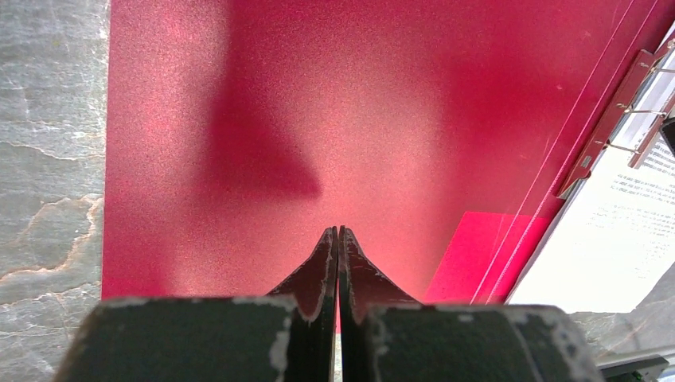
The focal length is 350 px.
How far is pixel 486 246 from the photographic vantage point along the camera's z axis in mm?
238

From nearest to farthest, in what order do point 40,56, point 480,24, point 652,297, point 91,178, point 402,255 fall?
1. point 40,56
2. point 91,178
3. point 480,24
4. point 402,255
5. point 652,297

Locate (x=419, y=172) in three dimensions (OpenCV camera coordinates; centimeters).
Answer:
(4.2, -1.1, 18.9)

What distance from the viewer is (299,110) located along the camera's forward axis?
0.152 metres

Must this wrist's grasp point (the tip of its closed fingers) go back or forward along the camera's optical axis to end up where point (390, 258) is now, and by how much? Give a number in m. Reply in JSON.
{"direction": "forward", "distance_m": 0.063}

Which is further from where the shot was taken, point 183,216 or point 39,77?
point 183,216

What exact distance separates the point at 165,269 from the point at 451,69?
16.8 centimetres

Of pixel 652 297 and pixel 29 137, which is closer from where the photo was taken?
pixel 29 137

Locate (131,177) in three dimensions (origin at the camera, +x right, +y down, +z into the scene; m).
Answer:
(-0.087, -0.006, 0.141)

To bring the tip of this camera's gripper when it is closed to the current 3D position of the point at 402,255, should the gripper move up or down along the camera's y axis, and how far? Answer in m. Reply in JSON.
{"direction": "down", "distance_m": 0.021}

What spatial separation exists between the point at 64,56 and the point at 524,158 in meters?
0.229

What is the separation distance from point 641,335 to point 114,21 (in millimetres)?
594

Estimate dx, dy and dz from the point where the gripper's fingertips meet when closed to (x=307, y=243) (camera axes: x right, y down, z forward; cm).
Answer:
(-1.7, 0.9, 3.6)

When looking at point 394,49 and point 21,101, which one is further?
point 394,49

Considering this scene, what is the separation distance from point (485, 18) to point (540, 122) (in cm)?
7.7

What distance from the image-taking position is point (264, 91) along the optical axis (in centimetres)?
14.3

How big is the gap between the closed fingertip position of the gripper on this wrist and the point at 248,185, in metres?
0.048

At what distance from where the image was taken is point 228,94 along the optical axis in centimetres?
13.9

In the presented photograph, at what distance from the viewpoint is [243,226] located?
16.8 cm

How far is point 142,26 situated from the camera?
0.392 feet

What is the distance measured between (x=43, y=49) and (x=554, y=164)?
0.263 meters

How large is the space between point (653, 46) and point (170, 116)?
269mm

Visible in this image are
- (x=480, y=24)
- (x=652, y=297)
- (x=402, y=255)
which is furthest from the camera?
(x=652, y=297)

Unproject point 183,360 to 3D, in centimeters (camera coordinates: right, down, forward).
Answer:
(-1.4, 1.5, 3.0)

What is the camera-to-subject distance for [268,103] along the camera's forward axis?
0.478 feet

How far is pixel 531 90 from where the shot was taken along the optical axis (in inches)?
7.46

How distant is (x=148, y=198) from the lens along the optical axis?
0.481ft
